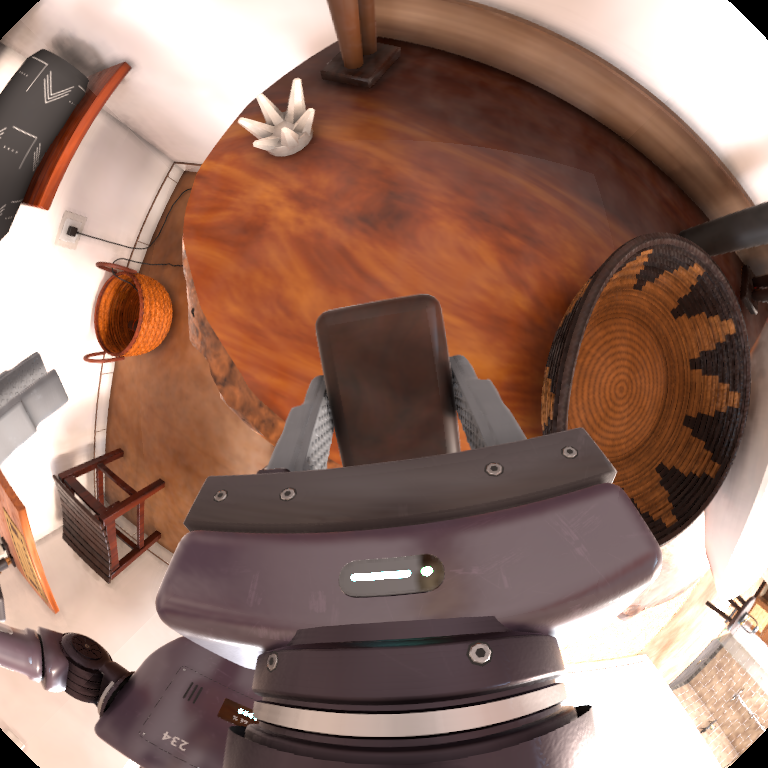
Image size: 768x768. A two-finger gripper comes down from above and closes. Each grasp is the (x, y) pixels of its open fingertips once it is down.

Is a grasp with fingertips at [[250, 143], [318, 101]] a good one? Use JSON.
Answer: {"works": true}

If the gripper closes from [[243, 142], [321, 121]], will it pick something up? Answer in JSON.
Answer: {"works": true}

